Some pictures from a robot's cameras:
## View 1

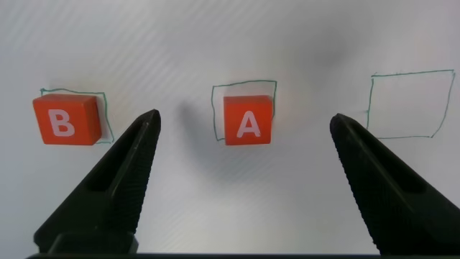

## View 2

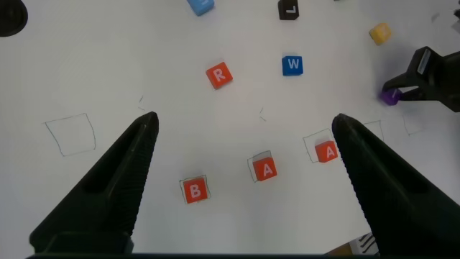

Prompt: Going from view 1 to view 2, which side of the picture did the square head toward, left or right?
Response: left

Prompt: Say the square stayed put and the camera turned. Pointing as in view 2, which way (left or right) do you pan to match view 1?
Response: left

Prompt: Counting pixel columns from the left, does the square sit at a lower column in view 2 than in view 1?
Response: yes

